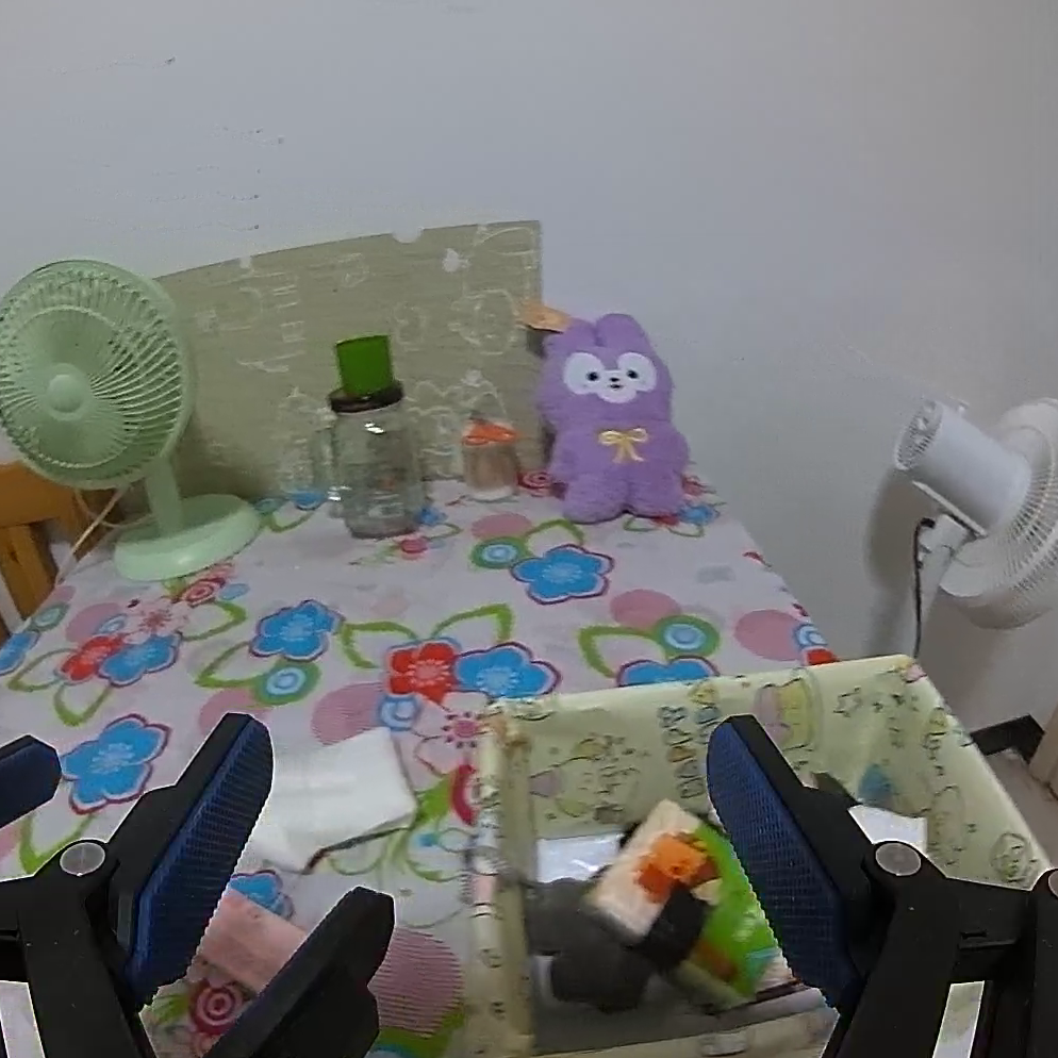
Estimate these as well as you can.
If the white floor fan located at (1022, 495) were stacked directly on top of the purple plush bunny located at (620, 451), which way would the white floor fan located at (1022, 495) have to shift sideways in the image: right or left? left
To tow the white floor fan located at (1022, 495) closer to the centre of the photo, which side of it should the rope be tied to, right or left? left
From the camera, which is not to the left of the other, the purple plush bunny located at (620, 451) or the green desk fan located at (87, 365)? the purple plush bunny
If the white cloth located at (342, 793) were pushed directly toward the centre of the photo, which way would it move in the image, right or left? right
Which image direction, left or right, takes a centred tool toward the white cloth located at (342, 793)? left
